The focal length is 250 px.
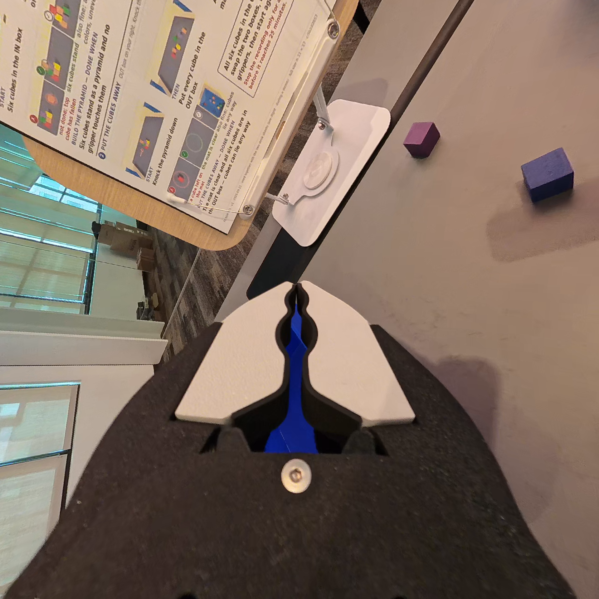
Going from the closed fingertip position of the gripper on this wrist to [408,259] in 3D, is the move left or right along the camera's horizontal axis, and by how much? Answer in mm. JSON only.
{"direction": "right", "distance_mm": 130}

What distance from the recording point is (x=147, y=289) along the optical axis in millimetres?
4370

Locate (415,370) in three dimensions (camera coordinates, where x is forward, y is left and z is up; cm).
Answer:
(7.8, -3.6, -2.2)

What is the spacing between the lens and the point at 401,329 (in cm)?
28.8

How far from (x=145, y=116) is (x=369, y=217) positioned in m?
0.28

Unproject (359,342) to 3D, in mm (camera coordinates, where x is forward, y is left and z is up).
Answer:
(88, -21, -15)

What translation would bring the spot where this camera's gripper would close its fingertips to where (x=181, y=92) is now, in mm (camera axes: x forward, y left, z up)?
(110, 119, 202)

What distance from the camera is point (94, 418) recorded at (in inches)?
95.04

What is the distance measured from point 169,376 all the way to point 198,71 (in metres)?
0.31

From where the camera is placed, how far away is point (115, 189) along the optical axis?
0.28 meters

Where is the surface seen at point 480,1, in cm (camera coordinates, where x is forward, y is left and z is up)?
(28.5, -20.5, 33.8)

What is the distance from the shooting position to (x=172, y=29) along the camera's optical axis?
23.3 cm

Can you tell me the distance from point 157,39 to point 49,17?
3.34 inches

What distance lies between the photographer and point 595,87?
0.676 ft

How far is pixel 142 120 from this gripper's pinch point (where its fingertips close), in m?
0.27

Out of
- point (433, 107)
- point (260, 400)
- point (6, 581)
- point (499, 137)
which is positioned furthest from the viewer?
point (6, 581)

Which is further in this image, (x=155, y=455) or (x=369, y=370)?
(x=369, y=370)

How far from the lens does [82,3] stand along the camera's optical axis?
21.6 centimetres

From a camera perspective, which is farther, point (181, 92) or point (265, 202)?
point (265, 202)

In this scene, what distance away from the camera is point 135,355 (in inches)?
117.80

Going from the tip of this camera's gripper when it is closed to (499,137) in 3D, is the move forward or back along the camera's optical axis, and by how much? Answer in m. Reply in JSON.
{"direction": "forward", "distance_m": 0.105}

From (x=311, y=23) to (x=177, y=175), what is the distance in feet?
0.67

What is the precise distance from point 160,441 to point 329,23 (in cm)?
35.3

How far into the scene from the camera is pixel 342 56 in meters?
1.56

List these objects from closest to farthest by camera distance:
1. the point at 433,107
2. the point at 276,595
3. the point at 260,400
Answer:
the point at 276,595
the point at 260,400
the point at 433,107

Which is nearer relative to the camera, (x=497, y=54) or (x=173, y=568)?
(x=173, y=568)

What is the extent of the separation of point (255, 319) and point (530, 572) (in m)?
0.09
